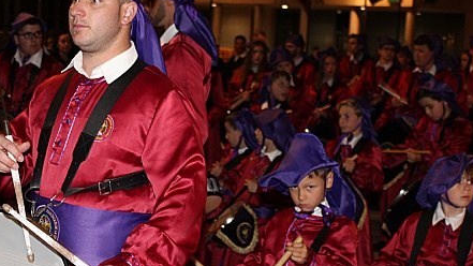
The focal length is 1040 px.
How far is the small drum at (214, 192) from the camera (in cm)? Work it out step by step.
Edge pixels: (211, 174), (208, 214)
Real size ~ 24.9 cm
Size in pixels = sqrt((211 - 208)**2 + (214 - 174)**2) = 40 px
Distance from the camera = focal length * real size / size in pixels = 1040 * 24.9 / 40 = 647.4 cm
